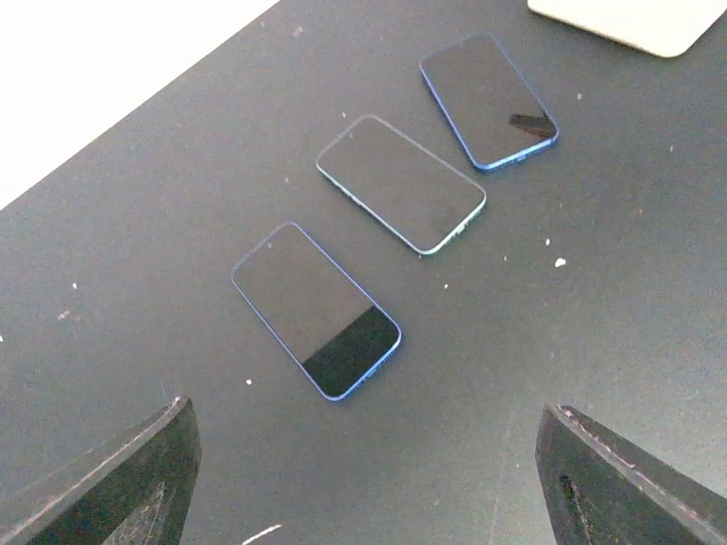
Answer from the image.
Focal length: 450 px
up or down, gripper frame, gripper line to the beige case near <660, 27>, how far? up: 9.9 cm
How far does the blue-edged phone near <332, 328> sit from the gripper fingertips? 23.7 cm
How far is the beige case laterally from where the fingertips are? right: 24.0 cm
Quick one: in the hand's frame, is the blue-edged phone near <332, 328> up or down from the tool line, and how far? down: 10.7 cm
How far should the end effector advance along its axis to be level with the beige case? 35.2 cm
